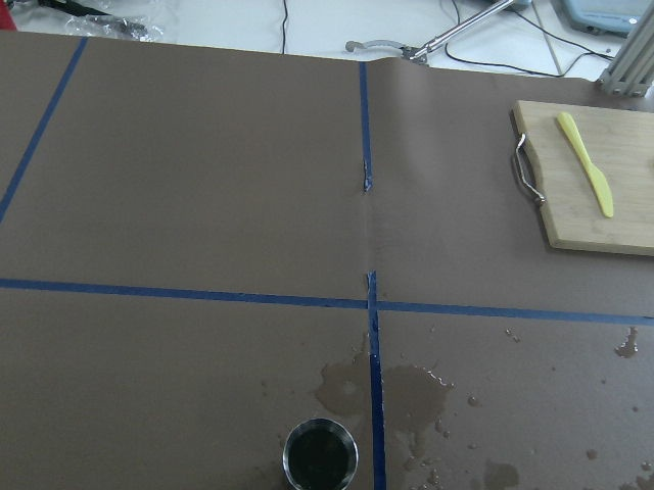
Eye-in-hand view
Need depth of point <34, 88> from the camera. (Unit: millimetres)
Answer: 615mm.
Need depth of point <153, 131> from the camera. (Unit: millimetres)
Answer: 594mm.
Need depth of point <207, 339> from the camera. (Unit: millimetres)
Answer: 457mm.
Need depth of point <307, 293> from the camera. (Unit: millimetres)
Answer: 493mm.
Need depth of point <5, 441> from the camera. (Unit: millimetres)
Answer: 394mm.
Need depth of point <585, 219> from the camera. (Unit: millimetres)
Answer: 557mm.
